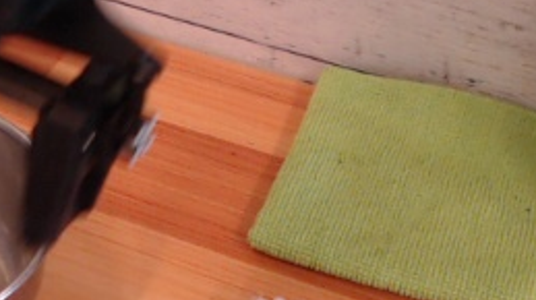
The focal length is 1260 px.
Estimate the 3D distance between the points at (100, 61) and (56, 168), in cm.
3.1
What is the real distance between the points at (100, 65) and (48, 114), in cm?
2.0
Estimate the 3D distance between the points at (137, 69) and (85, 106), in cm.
1.7
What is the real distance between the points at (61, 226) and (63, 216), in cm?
0.4
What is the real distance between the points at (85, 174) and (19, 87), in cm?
3.1
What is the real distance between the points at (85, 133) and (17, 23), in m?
0.033
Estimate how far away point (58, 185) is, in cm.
34.2
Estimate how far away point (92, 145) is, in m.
0.330
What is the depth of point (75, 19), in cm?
32.9
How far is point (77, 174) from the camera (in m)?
0.336
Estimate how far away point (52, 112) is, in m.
0.328
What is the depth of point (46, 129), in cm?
33.3
